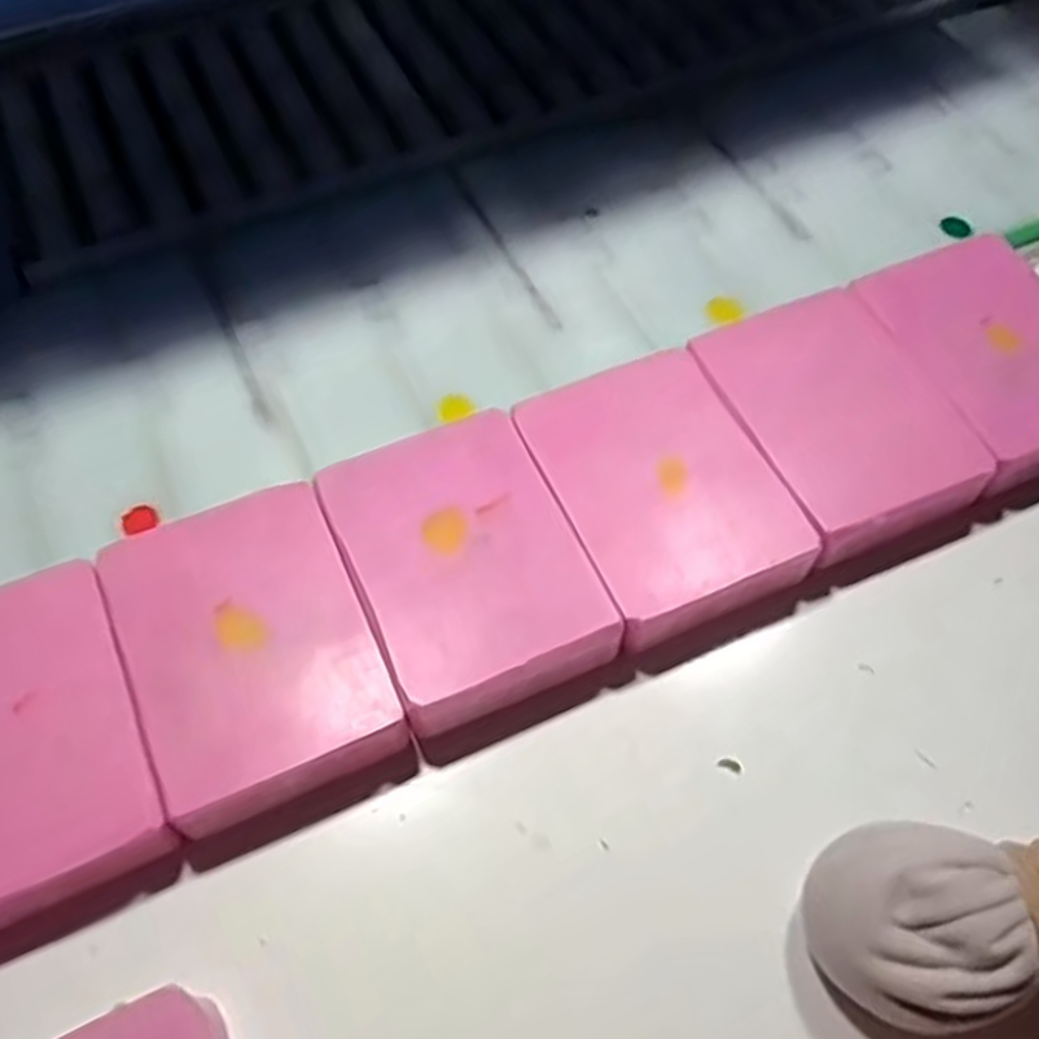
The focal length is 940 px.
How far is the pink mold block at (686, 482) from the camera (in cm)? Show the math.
Edge pixels: (612, 369), (733, 611)
Physical span ≈ 7.6 cm
Span in pixels = √((733 - 612)² + (611 - 369)²) = 271 px
Distance from the camera = focal length · physical span / span in pixels = 940 · 7.6 / 271 = 26.4 cm
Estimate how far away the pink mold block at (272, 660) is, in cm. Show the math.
Edge pixels: (200, 513), (297, 797)
Physical span ≈ 7.6 cm
Span in pixels = √((297 - 200)² + (797 - 513)²) = 300 px
Distance from the camera = focal length · physical span / span in pixels = 940 · 7.6 / 300 = 23.8 cm
